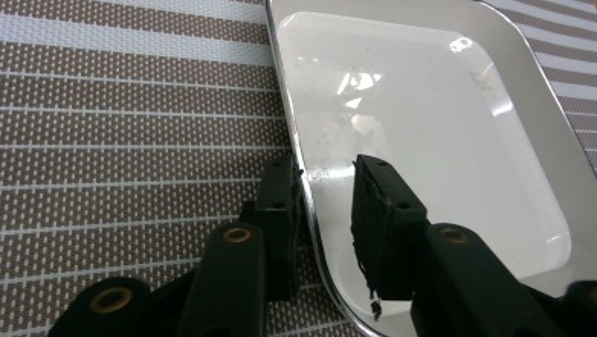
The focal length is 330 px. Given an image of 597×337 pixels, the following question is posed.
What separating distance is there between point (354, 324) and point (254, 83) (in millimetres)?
95

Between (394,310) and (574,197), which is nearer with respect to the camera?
(394,310)

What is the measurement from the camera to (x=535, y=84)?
7.07 inches

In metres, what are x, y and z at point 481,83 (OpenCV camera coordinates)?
(0.102, -0.048, 0.186)

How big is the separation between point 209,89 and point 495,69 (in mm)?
167

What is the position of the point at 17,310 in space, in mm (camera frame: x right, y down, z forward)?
(-70, 36, 81)

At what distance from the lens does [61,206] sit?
9.3cm

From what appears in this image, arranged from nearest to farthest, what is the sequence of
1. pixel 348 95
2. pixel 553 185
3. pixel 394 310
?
1. pixel 394 310
2. pixel 348 95
3. pixel 553 185

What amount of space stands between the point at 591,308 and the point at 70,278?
113mm

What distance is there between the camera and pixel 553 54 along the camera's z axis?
0.229m

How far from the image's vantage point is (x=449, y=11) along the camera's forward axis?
0.186 meters

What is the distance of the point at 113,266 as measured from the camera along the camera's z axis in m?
0.092

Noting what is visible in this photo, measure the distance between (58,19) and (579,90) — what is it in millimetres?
292

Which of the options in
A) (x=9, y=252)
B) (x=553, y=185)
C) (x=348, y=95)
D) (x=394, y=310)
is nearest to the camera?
(x=9, y=252)

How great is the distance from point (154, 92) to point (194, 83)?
15 millimetres

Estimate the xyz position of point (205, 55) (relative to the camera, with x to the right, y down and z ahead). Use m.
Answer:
(-0.037, -0.044, 0.130)

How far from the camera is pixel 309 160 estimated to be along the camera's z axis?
0.127m

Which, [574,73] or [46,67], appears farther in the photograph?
[574,73]

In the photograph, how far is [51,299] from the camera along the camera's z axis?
84mm

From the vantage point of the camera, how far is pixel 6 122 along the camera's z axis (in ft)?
0.316

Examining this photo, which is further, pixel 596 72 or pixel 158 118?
pixel 596 72

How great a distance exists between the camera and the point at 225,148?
4.63 inches

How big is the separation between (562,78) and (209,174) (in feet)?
0.787
